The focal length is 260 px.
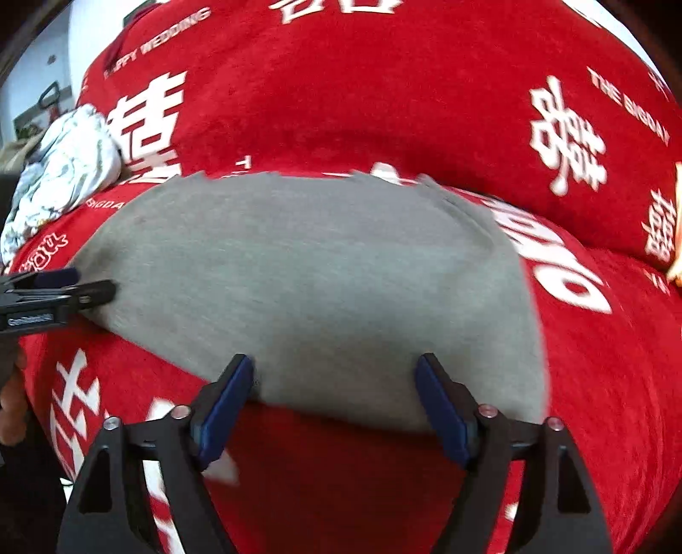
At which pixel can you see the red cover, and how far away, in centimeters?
(384, 85), 28.3 centimeters

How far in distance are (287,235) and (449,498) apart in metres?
0.183

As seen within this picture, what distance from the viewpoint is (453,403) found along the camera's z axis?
7.4cm

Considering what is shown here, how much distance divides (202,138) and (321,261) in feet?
1.457

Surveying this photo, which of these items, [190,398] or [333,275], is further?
[333,275]

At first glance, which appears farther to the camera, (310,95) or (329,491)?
(310,95)

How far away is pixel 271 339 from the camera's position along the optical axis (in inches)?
5.13

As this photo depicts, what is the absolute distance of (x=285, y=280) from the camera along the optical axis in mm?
151

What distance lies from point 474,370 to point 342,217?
0.479 ft

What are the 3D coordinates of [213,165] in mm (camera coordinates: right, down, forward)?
(-245, -254, 447)

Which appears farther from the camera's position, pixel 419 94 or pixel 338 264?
pixel 419 94

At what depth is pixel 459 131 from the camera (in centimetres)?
28.5

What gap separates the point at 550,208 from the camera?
30.6 cm

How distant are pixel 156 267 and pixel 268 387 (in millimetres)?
132

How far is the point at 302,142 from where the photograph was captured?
0.371m

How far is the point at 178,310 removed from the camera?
5.62 inches

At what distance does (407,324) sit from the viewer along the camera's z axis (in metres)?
0.129

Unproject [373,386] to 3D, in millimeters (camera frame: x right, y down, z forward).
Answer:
(18, 43, 113)
